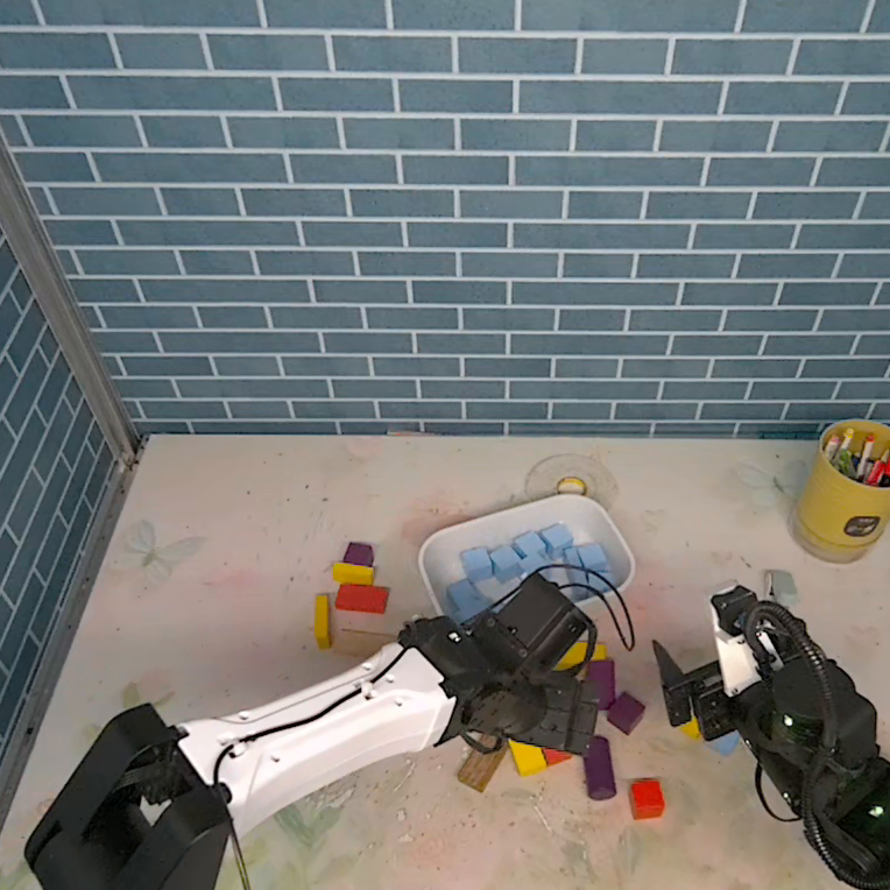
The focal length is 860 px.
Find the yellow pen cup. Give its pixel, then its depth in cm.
(863, 470), 106.8 cm
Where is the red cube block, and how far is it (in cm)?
(647, 795), 88.1 cm
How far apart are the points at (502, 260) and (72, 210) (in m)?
0.501
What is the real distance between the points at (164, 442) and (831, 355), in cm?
94.4
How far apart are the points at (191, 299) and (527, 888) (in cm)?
80.4
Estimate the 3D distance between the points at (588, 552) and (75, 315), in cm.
71.6
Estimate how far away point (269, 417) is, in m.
1.243
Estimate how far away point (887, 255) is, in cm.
104.7
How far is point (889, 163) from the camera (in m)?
0.953
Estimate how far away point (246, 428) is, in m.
1.262
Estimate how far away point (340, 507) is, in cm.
115.8
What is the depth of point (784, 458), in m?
1.224
